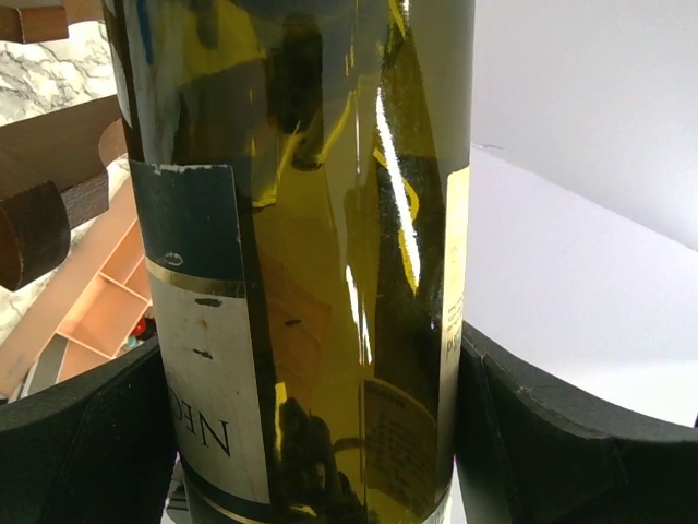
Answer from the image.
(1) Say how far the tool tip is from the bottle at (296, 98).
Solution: Roughly 0.090 m.
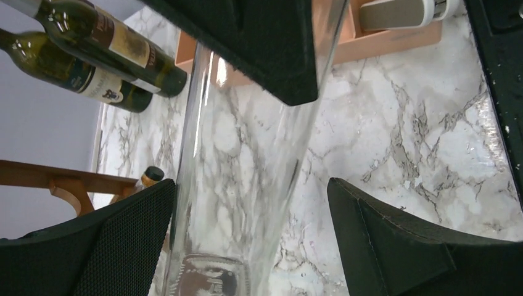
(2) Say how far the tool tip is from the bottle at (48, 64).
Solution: Roughly 0.446 m.
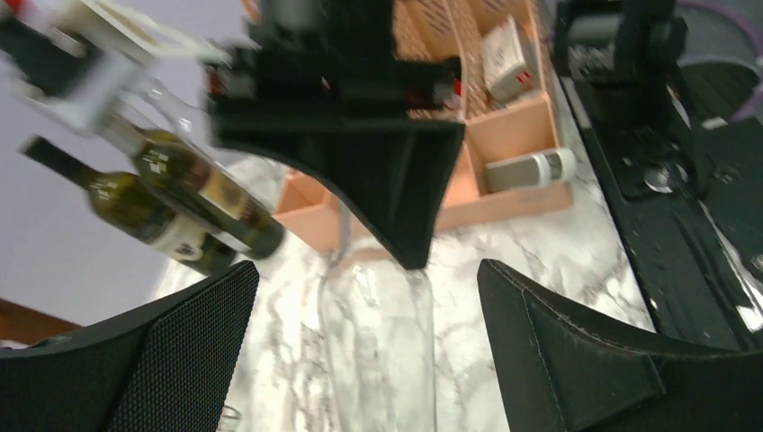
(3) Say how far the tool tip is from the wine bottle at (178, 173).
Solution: Roughly 0.410 m.
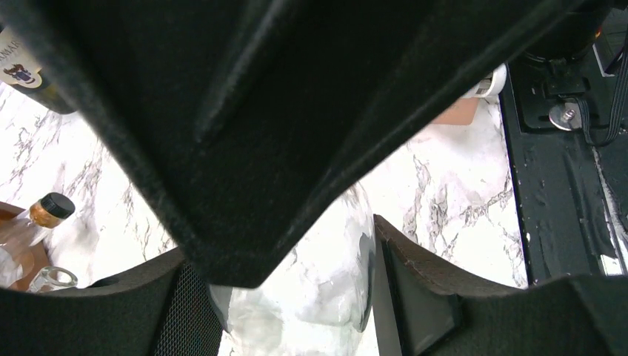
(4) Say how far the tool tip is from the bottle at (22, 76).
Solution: Roughly 0.448 m.
